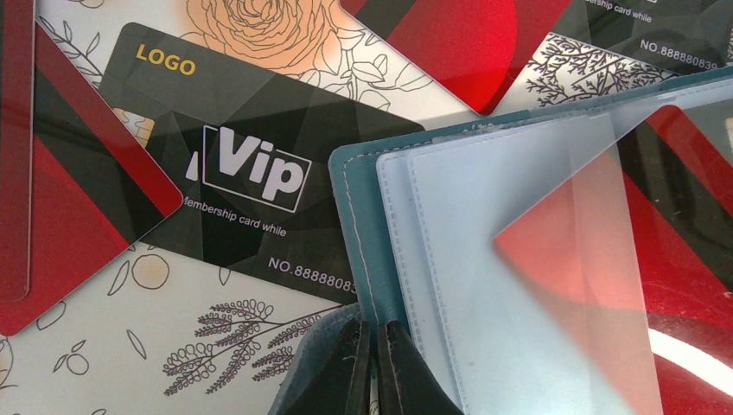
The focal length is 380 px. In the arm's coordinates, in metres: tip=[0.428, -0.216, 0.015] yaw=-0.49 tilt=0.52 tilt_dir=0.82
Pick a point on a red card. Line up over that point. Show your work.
Red card: at (105, 194)
Spot straight below the gripper: (375, 341)
Error right in the picture: about -0.068 m
Error up in the picture: about 0.038 m
Picture right, in the arm's axes = (cos(yaw), sin(yaw)) = (cos(-0.49), sin(-0.49)) = (0.882, -0.471)
Picture up, in the arm's axes = (-sin(yaw), cos(yaw)) = (0.471, 0.882)
Move = error right * picture right + error up * picture up = -0.068 * (0.882, -0.471) + 0.038 * (0.471, 0.882) = (-0.042, 0.066) m
Goal = tip + move = (0.428, -0.216) + (-0.042, 0.066) = (0.386, -0.150) m
Distance to move = sqrt((-0.042)^2 + 0.066^2) = 0.078 m
Lined up before the move (within 0.02 m)? 0.078 >= 0.02, so no
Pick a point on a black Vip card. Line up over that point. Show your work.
Black Vip card: at (240, 130)
Spot straight below the gripper: (375, 341)
Error right in the picture: about -0.035 m
Error up in the picture: about 0.056 m
Picture right, in the arm's axes = (cos(yaw), sin(yaw)) = (cos(-0.49), sin(-0.49)) = (0.882, -0.471)
Picture up, in the arm's axes = (-sin(yaw), cos(yaw)) = (0.471, 0.882)
Move = error right * picture right + error up * picture up = -0.035 * (0.882, -0.471) + 0.056 * (0.471, 0.882) = (-0.004, 0.066) m
Goal = tip + move = (0.428, -0.216) + (-0.004, 0.066) = (0.424, -0.150) m
Distance to move = sqrt((-0.004)^2 + 0.066^2) = 0.066 m
Lined up before the move (within 0.02 m)? 0.066 >= 0.02, so no
